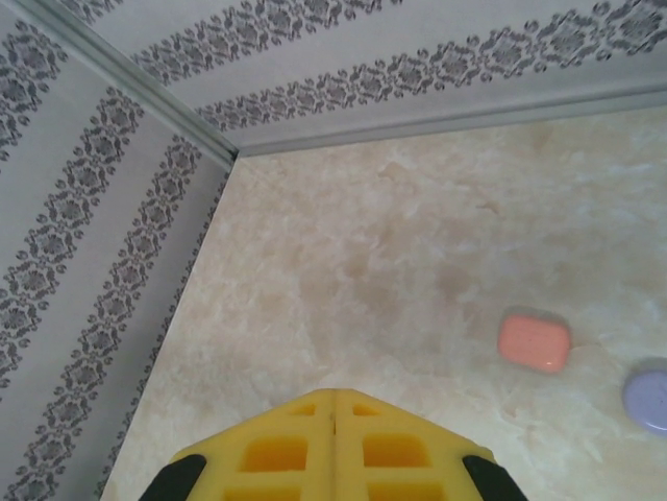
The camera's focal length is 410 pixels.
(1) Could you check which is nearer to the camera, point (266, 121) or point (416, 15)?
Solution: point (416, 15)
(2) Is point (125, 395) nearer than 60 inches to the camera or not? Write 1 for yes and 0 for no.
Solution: 1
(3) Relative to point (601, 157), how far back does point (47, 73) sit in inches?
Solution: 7.3 inches
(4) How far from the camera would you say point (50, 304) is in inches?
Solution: 24.9 inches
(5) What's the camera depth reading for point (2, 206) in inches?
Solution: 22.7 inches
